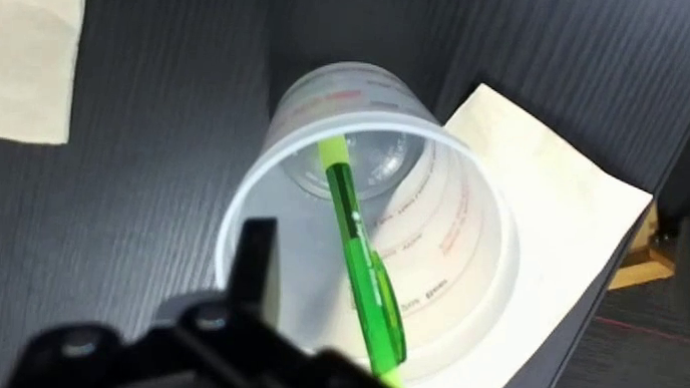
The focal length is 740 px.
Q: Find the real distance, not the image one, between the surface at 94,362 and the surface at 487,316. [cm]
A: I'd say 16.5 cm.
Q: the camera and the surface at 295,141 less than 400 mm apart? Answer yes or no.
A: Yes.
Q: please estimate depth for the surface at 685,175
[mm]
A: I'd estimate 1283 mm.
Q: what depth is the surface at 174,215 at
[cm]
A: About 33.0 cm.
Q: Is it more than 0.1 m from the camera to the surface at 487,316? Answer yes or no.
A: Yes.
